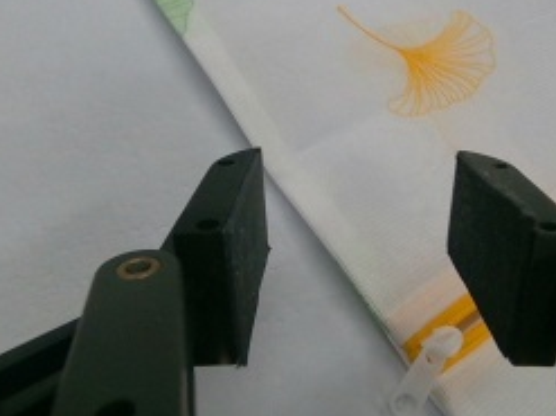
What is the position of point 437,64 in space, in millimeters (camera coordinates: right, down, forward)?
(60, -54, 176)

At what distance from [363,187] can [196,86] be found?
64 millimetres

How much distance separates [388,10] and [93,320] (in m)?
0.164

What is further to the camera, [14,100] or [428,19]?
[428,19]

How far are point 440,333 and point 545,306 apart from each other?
6.1cm

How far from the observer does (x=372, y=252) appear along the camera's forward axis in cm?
14.4

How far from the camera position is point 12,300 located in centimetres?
13.2

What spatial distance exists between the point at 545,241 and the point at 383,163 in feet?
0.286

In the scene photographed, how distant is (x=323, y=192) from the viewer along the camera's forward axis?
15.1 cm

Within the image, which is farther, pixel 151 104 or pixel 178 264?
pixel 151 104

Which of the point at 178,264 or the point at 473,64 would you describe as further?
the point at 473,64

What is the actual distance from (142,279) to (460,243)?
6.7cm

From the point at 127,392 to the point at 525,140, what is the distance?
159mm

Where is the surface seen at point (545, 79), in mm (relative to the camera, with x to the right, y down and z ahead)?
(103, -50, 178)

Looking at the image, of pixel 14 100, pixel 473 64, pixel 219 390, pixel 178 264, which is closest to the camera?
pixel 178 264

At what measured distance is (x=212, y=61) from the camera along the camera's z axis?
168 millimetres

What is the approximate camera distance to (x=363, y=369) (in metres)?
0.132

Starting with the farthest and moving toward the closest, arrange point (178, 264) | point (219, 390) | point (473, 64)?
point (473, 64) > point (219, 390) > point (178, 264)

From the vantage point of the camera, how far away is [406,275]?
5.58 inches

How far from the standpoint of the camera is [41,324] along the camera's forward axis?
0.427 ft

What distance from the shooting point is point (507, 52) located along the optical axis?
7.14 inches

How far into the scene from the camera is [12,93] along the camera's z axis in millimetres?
156

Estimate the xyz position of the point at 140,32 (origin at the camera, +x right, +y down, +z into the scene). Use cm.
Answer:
(-4.6, -6.0, 17.1)
